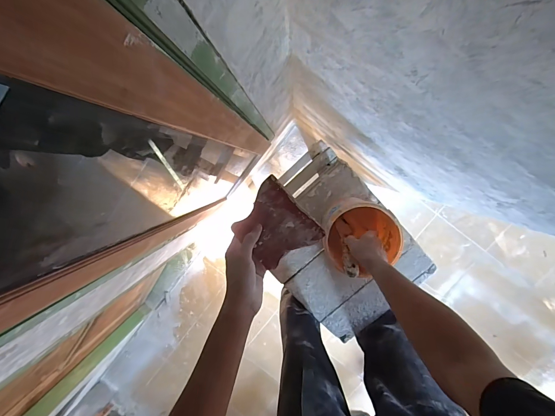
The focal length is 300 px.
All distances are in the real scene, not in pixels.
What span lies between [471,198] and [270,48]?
0.573m

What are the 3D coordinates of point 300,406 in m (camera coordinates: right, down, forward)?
(0.041, 0.357, 0.537)

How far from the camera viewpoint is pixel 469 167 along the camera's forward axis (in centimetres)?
56.1

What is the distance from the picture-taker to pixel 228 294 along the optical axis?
0.410 metres

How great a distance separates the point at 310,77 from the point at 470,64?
1.529 feet

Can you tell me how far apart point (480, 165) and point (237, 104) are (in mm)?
457

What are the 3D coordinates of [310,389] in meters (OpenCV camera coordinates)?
(0.063, 0.347, 0.573)

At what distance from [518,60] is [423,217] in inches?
69.50

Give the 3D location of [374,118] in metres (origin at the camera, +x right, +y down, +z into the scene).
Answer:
(0.219, -0.204, 0.677)

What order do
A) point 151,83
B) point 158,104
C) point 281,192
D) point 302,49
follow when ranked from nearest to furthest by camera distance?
point 151,83 → point 158,104 → point 281,192 → point 302,49

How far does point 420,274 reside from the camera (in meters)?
0.808

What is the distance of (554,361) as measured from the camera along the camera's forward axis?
80.78 inches

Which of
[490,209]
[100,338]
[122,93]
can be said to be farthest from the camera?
[100,338]

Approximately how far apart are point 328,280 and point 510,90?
2.058 feet

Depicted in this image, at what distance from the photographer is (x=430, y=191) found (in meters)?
0.920

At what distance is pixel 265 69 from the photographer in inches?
23.55

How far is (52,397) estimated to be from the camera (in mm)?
1238

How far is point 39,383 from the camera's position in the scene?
44.26 inches

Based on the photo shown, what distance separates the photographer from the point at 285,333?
72.9cm

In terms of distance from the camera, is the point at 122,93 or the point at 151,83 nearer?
the point at 122,93

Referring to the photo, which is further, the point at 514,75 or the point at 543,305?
the point at 543,305

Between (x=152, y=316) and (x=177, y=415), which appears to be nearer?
(x=177, y=415)

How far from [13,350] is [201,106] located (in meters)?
0.462
